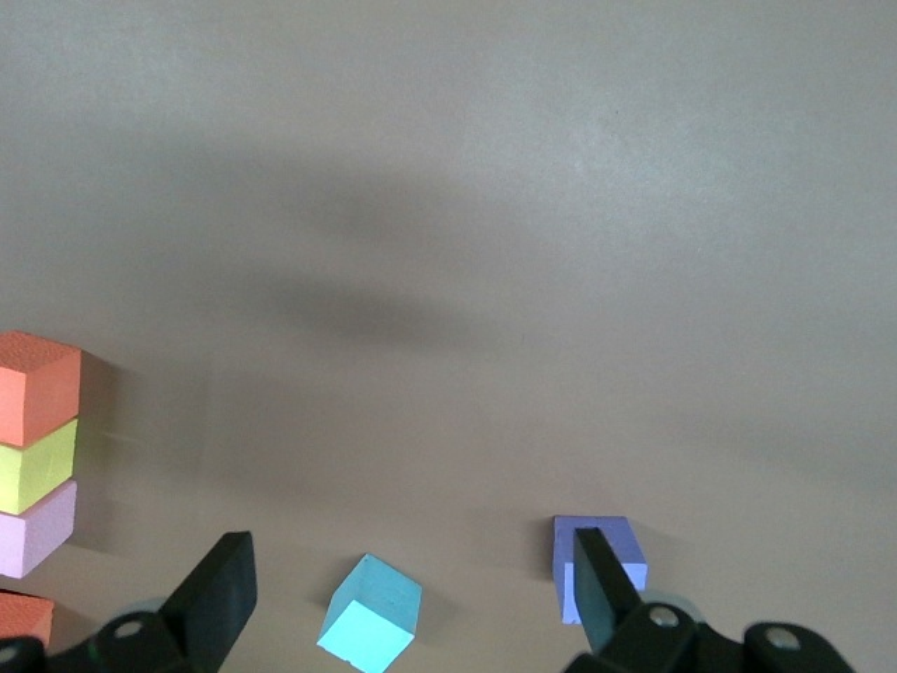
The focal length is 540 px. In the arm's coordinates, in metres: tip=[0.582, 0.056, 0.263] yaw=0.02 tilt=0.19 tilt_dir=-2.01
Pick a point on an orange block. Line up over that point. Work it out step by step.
Orange block: pixel (38, 368)
Where the gripper would land: (462, 319)
Offset right in the image ≈ -0.318 m
Offset up in the image ≈ -0.028 m
Image right, in the arm's axes = (cos(yaw), sin(yaw)) = (cos(0.02), sin(0.02)) = (1.000, 0.020)
Image up, in the arm's axes = (-sin(yaw), cos(yaw)) = (-0.020, 1.000)
Move = offset right · image right + offset up · image up = -0.318 · (1.000, 0.020) + (-0.028) · (-0.020, 1.000) = (-0.317, -0.034) m
New position = tip + move = (0.582, 0.056) + (-0.317, -0.034) = (0.265, 0.022) m
Length of the move = √((-0.317)² + (-0.034)²) = 0.319 m
Already lined up (within 0.02 m)? 0.319 ≥ 0.02, so no
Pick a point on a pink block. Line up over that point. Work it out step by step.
Pink block: pixel (32, 533)
Where the gripper would land: (462, 319)
Offset right in the image ≈ -0.352 m
Offset up in the image ≈ -0.170 m
Image right, in the arm's axes = (cos(yaw), sin(yaw)) = (cos(0.02), sin(0.02)) = (1.000, 0.020)
Image up, in the arm's axes = (-sin(yaw), cos(yaw)) = (-0.020, 1.000)
Move = offset right · image right + offset up · image up = -0.352 · (1.000, 0.020) + (-0.170) · (-0.020, 1.000) = (-0.349, -0.177) m
New position = tip + move = (0.582, 0.056) + (-0.349, -0.177) = (0.233, -0.121) m
Length of the move = √((-0.349)² + (-0.177)²) = 0.391 m
Already lined up (within 0.02 m)? 0.391 ≥ 0.02, so no
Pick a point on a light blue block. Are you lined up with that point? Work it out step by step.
Light blue block: pixel (369, 627)
Where the gripper would land: (462, 319)
Offset right in the image ≈ -0.075 m
Offset up in the image ≈ -0.246 m
Image right, in the arm's axes = (cos(yaw), sin(yaw)) = (cos(0.02), sin(0.02)) = (1.000, 0.020)
Image up, in the arm's axes = (-sin(yaw), cos(yaw)) = (-0.020, 1.000)
Move = offset right · image right + offset up · image up = -0.075 · (1.000, 0.020) + (-0.246) · (-0.020, 1.000) = (-0.070, -0.247) m
New position = tip + move = (0.582, 0.056) + (-0.070, -0.247) = (0.512, -0.191) m
Length of the move = √((-0.070)² + (-0.247)²) = 0.257 m
Lined up (within 0.02 m)? 0.257 ≥ 0.02, so no
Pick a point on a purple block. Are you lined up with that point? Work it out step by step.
Purple block: pixel (618, 532)
Where the gripper would land: (462, 319)
Offset right in the image ≈ 0.129 m
Offset up in the image ≈ -0.176 m
Image right, in the arm's axes = (cos(yaw), sin(yaw)) = (cos(0.02), sin(0.02)) = (1.000, 0.020)
Image up, in the arm's axes = (-sin(yaw), cos(yaw)) = (-0.020, 1.000)
Move = offset right · image right + offset up · image up = 0.129 · (1.000, 0.020) + (-0.176) · (-0.020, 1.000) = (0.133, -0.173) m
New position = tip + move = (0.582, 0.056) + (0.133, -0.173) = (0.715, -0.117) m
Length of the move = √(0.133² + (-0.173)²) = 0.218 m
Lined up (within 0.02 m)? 0.218 ≥ 0.02, so no
